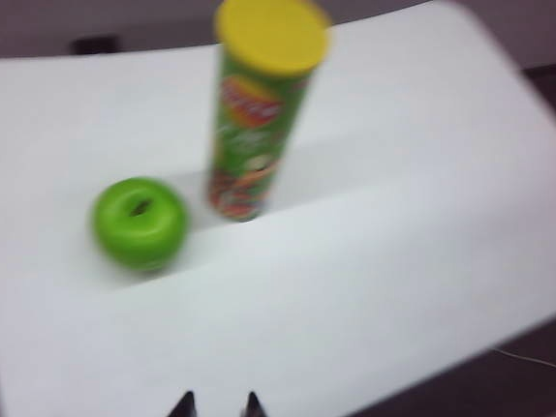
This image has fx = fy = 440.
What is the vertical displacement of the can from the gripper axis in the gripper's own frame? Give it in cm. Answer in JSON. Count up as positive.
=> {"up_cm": 5.3}
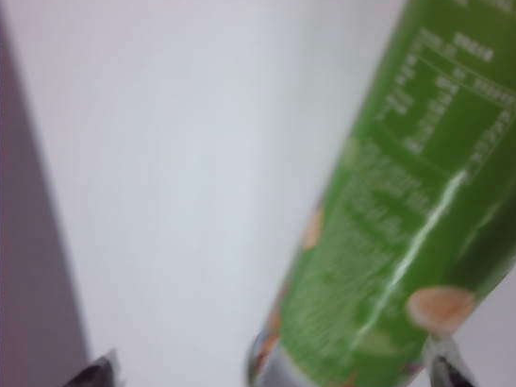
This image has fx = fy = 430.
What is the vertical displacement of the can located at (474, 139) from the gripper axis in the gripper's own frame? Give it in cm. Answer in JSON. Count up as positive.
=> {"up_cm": 3.8}
